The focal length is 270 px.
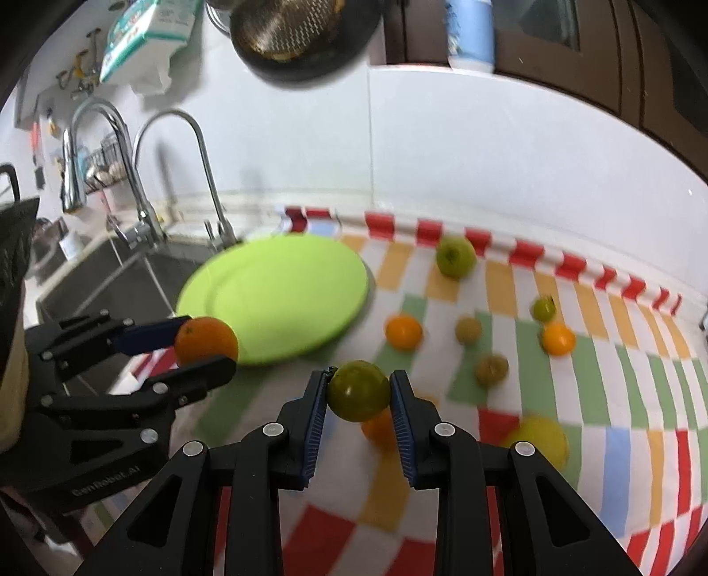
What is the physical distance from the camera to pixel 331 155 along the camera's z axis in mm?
348

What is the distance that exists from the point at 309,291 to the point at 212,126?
375 mm

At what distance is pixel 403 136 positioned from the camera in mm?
297

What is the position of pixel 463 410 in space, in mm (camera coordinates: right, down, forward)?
(83, 82, 190)

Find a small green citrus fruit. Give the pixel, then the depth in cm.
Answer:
(359, 390), 10.5 cm

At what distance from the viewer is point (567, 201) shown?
260mm

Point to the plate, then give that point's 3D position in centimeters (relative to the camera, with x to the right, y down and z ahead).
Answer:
(283, 292), at (-8.4, -1.4, 29.9)

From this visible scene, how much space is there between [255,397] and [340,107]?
0.35 metres

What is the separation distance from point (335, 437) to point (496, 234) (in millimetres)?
302

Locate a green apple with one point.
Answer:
[455,256]

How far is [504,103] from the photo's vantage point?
21.8 cm

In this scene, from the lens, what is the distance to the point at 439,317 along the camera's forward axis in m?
0.27

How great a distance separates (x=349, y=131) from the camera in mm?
315

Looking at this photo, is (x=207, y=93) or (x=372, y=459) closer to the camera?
(x=372, y=459)

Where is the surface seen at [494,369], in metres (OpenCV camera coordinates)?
(0.107, 0.051, 0.191)

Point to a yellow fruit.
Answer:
(539, 441)

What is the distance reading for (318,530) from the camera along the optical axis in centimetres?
13.0

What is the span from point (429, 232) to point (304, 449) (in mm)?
330

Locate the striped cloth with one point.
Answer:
(508,354)

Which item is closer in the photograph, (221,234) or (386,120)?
(386,120)

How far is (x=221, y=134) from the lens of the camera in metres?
0.37

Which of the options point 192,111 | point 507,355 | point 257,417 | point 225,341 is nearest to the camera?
point 225,341
